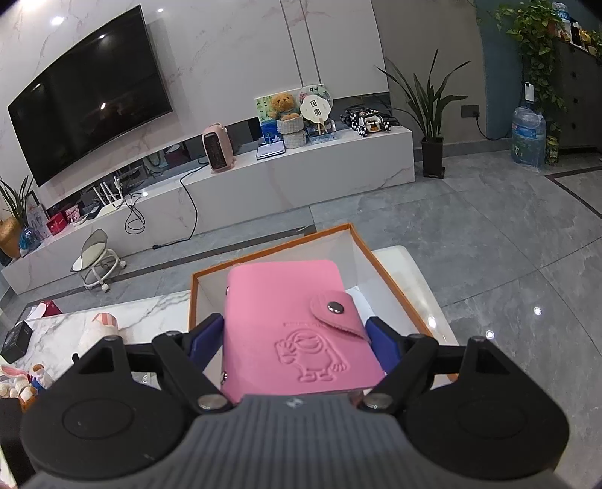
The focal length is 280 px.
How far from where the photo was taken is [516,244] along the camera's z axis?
0.903 meters

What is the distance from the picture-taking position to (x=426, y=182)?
4.698 feet

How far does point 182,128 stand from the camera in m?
1.411

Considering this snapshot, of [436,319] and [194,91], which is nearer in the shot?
[436,319]

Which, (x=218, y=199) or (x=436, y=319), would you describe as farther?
(x=218, y=199)

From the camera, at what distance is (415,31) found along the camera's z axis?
45.16 inches

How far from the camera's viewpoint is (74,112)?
111.8 centimetres

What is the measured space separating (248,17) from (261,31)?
0.114m

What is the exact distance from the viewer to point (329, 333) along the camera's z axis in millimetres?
127

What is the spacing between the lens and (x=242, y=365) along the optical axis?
10.8cm

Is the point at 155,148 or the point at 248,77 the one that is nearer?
the point at 248,77

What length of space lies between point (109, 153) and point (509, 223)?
87.95 inches

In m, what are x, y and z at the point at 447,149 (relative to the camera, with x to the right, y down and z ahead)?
(1.018, -0.697, 1.614)

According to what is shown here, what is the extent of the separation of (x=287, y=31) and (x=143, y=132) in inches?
39.19

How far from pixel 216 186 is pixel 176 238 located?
0.411 meters

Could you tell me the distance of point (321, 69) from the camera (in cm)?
128.9

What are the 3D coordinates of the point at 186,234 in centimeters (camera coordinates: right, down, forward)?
(-62.0, -10.7, 151.8)

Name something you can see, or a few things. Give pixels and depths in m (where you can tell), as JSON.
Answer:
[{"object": "pink card wallet", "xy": [297, 331], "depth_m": 0.127}, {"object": "black box", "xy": [16, 340]}, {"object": "open orange box", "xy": [196, 293], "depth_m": 0.321}]
